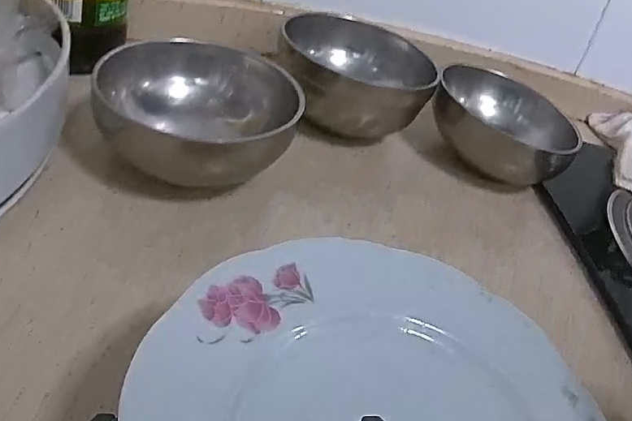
Can I get the width of the steel bowl located at (196,114)? Use inches. Leave out the unit.
4.1
I'd like the distance from the camera to the steel bowl located at (196,114). Use inches. Leave out the unit.
13.2
